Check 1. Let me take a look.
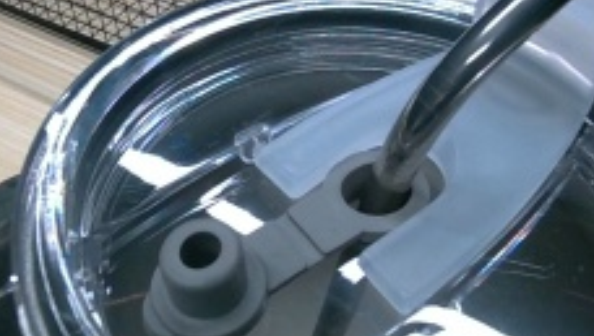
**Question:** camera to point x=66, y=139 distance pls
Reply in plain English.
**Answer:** Maybe 8.0cm.

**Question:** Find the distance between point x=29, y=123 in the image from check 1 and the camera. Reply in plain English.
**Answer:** I'd estimate 31.5cm.

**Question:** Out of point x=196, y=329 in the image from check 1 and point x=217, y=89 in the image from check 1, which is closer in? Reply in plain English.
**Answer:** Pretty sure it's point x=196, y=329 in the image from check 1.

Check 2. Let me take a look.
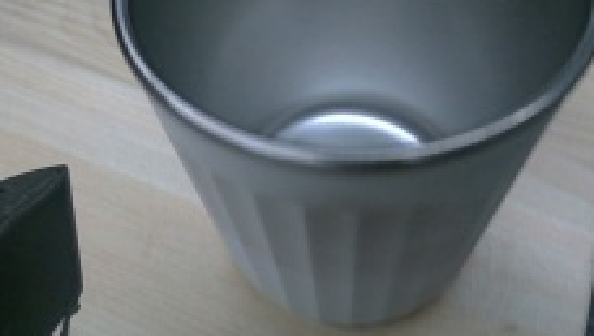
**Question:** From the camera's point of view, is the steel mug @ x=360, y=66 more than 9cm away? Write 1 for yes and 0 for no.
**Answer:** 1

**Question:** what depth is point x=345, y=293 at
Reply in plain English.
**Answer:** Estimated at 13.3cm.

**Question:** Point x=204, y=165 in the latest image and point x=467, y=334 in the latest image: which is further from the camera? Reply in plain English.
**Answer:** Point x=467, y=334 in the latest image is farther.

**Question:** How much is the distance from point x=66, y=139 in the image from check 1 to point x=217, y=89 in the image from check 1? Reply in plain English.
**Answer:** They're about 2.8cm apart.

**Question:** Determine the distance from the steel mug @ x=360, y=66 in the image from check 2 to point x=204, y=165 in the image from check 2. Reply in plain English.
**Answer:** roughly 8.3cm

